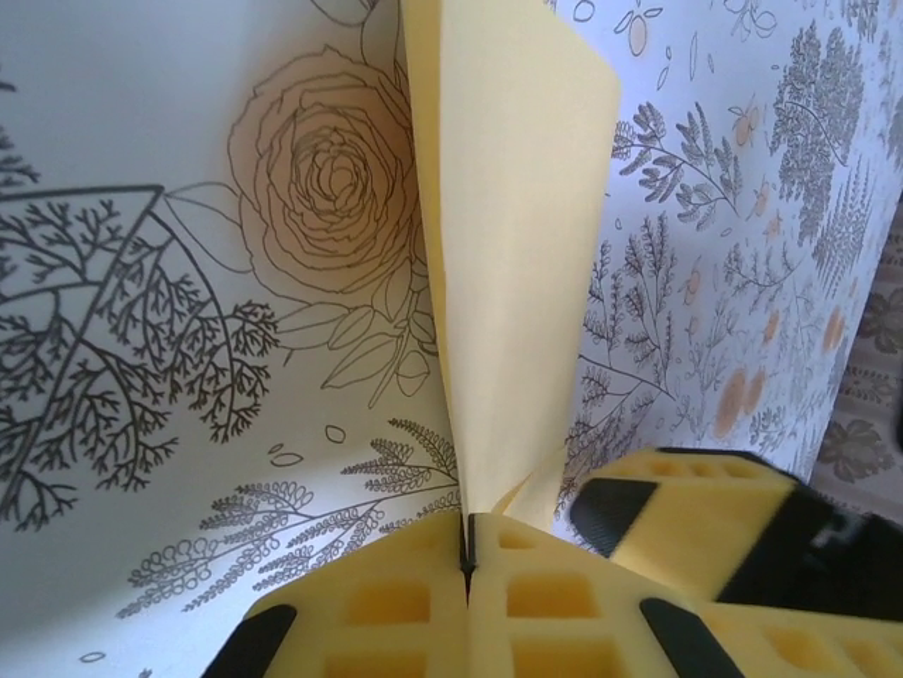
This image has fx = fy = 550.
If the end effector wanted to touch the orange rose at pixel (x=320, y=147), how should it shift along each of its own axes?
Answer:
0.024 m left, 0.061 m up, 0.023 m forward
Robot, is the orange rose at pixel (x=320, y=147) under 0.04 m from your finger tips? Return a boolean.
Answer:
false
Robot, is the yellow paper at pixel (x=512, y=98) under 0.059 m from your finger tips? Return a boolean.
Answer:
false
